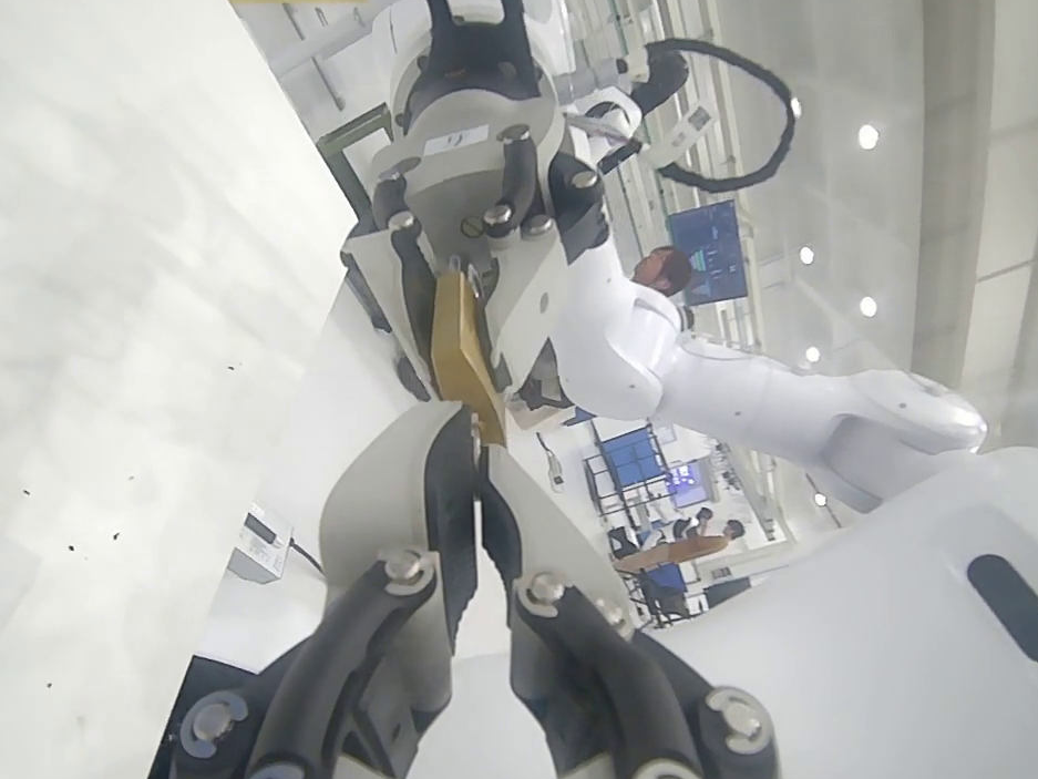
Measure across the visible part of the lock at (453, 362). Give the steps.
Actual size ≈ 1.3 cm
Endpoints: (431, 368), (483, 355)
Size in the image = √((483 - 431)² + (368 - 355)²) = 54 px
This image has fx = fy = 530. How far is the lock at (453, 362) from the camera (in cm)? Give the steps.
Distance from the camera = focal length · actual size / size in the image = 530 · 1.3 / 54 = 12.8 cm
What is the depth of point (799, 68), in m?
4.202
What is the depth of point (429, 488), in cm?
10.8
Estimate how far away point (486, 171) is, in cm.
16.4
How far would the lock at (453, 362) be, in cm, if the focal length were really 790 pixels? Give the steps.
Distance from the camera = focal length · actual size / size in the image = 790 · 1.3 / 54 = 19.0 cm
